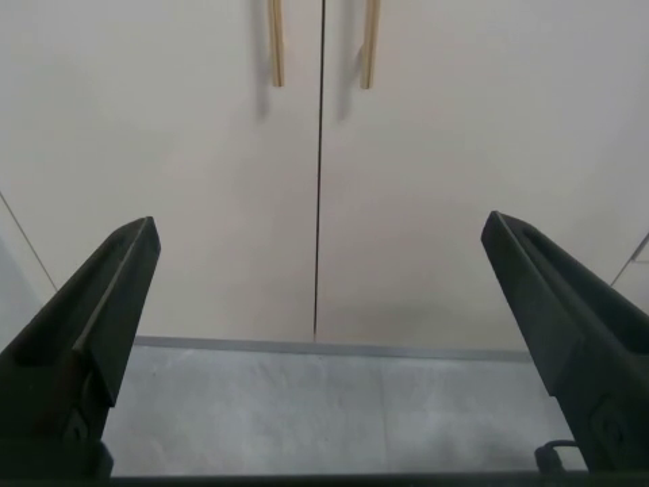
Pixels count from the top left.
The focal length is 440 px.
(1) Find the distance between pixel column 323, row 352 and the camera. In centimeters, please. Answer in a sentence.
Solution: In this image, the depth of pixel column 323, row 352 is roughly 76.9 cm.
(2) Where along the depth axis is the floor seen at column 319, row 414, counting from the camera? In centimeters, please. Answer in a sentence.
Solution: The floor seen at column 319, row 414 has a depth from the camera of 70.2 cm.
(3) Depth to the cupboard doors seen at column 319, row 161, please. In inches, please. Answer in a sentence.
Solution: The cupboard doors seen at column 319, row 161 has a depth from the camera of 18.0 in.
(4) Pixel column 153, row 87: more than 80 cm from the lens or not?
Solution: no
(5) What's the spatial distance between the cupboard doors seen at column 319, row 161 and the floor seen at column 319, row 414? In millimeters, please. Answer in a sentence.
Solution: A string stretched from the cupboard doors seen at column 319, row 161 to the floor seen at column 319, row 414 would measure 433 mm.
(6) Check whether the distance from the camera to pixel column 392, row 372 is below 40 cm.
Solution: no
